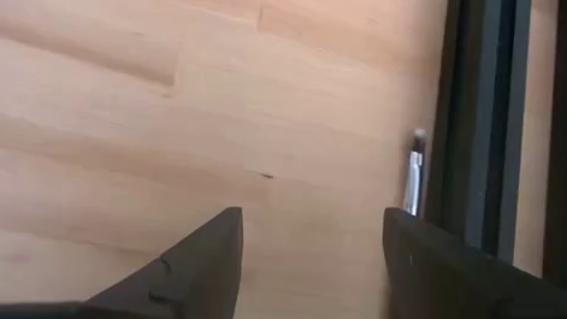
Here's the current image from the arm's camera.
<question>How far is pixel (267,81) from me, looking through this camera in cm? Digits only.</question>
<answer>13.5</answer>
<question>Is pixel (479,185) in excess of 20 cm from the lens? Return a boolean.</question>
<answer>False</answer>
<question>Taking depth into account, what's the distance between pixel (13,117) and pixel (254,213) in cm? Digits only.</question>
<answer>7.6</answer>
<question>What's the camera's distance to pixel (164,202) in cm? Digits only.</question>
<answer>12.0</answer>
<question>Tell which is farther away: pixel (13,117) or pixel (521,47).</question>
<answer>pixel (521,47)</answer>
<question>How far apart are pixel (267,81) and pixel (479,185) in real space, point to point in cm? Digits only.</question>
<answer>8.0</answer>
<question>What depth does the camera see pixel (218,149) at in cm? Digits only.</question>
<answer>12.7</answer>
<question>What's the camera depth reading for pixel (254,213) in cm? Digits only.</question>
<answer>12.8</answer>
